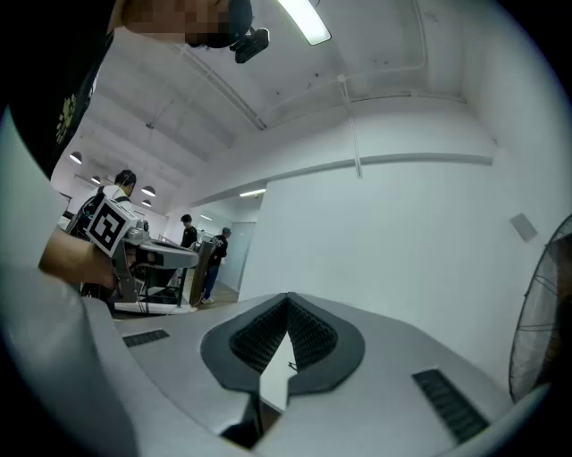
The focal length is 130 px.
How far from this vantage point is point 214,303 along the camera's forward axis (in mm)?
2581

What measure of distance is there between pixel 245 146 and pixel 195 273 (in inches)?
100.44

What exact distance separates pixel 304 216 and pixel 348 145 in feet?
2.673

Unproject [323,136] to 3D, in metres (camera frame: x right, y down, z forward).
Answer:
(0.399, -1.027, 1.334)

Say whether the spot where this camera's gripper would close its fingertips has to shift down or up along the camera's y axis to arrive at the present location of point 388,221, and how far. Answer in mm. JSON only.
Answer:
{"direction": "up", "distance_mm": 84}

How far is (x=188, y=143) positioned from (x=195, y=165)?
3.108 feet

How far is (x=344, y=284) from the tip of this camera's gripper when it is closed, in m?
0.854

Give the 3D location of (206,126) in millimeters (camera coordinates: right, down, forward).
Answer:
(-1895, -2351, 2437)

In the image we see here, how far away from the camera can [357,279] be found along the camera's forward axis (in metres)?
0.769

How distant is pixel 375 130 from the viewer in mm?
975

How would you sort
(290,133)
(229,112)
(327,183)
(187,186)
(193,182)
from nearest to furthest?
1. (327,183)
2. (290,133)
3. (229,112)
4. (193,182)
5. (187,186)

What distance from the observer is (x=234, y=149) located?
2.726 metres

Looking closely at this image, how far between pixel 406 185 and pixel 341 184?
502 mm

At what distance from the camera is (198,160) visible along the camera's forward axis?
365.1cm

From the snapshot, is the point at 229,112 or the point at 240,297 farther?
the point at 229,112

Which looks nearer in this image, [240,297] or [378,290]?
[378,290]

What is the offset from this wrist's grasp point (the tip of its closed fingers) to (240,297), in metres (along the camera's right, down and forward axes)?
(-0.467, 0.667, 1.120)

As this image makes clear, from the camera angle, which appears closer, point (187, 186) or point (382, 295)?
point (382, 295)

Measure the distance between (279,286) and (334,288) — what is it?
0.451 metres

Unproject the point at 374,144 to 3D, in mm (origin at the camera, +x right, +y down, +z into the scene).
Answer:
(755, -717, 942)

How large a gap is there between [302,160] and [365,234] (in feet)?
3.235

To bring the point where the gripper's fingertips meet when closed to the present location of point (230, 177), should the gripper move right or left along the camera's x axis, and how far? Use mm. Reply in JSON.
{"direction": "left", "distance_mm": 1033}

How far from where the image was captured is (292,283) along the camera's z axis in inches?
39.37

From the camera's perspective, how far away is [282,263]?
3.638 feet

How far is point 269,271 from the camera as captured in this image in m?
1.154

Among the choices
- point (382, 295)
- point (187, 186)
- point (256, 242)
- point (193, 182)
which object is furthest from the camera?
point (187, 186)

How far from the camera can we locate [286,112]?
1906 mm
